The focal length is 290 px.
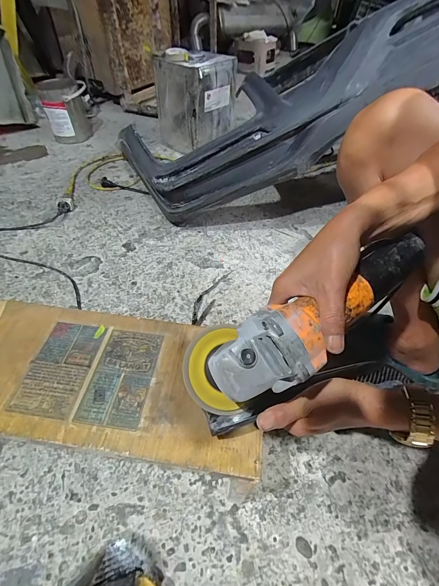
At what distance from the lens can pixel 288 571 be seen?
0.386m

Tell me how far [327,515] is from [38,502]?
0.430 meters

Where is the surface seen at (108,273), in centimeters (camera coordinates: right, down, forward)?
(-28.6, -5.0, 74.9)

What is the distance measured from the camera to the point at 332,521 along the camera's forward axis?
0.425m

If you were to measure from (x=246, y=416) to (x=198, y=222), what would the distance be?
68.5 cm

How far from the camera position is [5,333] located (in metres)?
0.393

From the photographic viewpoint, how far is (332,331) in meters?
0.259

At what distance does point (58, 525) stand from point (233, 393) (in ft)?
1.222

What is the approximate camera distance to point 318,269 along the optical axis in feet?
0.911

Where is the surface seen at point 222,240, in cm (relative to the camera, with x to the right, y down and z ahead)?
(0.8, -15.1, 85.2)

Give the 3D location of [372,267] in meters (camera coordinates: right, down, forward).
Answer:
(0.157, -0.026, 0.306)

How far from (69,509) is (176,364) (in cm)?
28.3

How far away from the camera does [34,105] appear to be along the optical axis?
1.515 m

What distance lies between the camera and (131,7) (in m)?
1.387

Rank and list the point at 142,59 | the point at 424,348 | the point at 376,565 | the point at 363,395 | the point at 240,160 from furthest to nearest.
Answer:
the point at 142,59, the point at 240,160, the point at 424,348, the point at 376,565, the point at 363,395

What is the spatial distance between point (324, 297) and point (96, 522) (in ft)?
1.469

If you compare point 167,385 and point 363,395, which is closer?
point 363,395

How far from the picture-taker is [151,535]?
402mm

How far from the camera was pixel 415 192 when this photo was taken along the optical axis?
29.6 centimetres

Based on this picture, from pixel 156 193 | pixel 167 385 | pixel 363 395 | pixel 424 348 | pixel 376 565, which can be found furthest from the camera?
pixel 156 193

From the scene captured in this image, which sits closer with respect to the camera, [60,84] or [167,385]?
[167,385]

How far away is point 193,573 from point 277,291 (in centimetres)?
39.4

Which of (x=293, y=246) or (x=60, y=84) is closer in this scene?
(x=293, y=246)
